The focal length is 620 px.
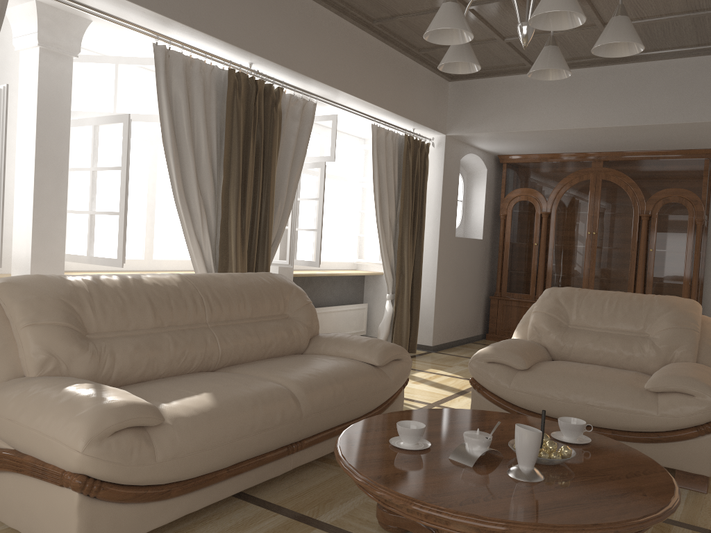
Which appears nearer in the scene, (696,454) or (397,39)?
(696,454)

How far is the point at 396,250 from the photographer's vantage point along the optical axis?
6218 millimetres

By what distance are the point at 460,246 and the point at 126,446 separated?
546 centimetres

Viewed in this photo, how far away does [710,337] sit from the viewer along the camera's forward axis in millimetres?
3589

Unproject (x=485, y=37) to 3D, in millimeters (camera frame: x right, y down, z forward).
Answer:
(1094, -1928, 5174)

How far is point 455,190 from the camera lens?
6.77 m

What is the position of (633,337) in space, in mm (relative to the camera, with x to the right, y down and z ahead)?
(1658, 424, 3672)

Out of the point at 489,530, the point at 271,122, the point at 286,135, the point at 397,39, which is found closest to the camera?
the point at 489,530

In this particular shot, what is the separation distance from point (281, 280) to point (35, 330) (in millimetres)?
1576

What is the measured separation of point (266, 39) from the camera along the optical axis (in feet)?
13.5

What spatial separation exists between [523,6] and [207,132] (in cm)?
247

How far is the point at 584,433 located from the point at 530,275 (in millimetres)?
5117

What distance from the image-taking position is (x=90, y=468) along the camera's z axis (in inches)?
73.2

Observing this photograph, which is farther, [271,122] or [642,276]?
[642,276]

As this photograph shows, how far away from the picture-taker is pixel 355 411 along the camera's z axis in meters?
3.06

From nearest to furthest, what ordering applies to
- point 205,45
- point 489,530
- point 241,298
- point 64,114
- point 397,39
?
point 489,530, point 241,298, point 64,114, point 205,45, point 397,39

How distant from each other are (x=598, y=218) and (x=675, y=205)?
2.61 ft

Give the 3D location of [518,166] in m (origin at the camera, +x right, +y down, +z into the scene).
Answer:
(1.99, -1.23, 7.52)

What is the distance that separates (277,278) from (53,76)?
1.69 metres

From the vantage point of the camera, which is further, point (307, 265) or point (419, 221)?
point (419, 221)

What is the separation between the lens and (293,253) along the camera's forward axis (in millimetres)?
5043

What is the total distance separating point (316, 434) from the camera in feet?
9.42

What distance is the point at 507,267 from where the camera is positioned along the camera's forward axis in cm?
759
